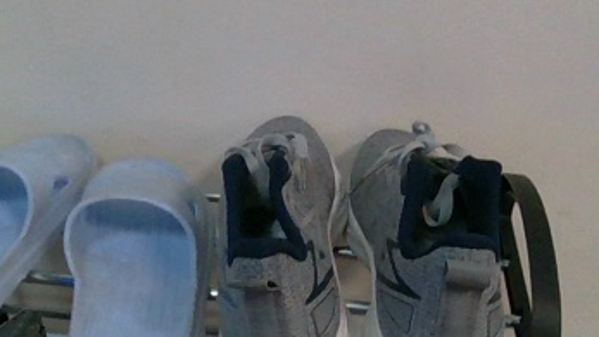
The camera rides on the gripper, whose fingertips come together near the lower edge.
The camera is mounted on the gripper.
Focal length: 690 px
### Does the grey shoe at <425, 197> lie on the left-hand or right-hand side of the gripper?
Right

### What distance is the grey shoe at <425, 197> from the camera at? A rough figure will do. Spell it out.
Fifteen inches

